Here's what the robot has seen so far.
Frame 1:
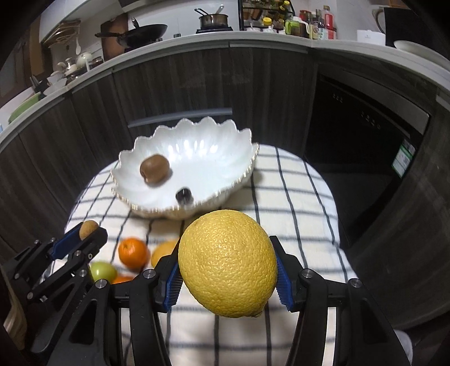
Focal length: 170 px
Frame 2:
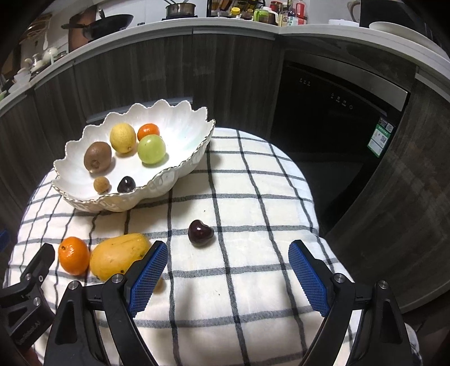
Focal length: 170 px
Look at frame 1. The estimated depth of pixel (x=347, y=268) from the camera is 7.4 inches.
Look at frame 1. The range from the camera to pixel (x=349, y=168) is 19.9 inches.
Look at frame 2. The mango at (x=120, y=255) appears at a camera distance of 5.4 inches.
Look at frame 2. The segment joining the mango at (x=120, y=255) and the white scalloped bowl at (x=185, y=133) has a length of 9.7 inches.
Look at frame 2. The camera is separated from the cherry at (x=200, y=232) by 6.9 inches.
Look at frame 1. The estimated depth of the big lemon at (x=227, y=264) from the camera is 2.7 inches.
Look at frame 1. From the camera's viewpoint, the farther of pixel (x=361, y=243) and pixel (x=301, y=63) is pixel (x=301, y=63).
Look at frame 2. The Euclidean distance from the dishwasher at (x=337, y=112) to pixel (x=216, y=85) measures 21.2 inches.
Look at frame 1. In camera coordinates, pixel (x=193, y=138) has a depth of 16.5 inches.
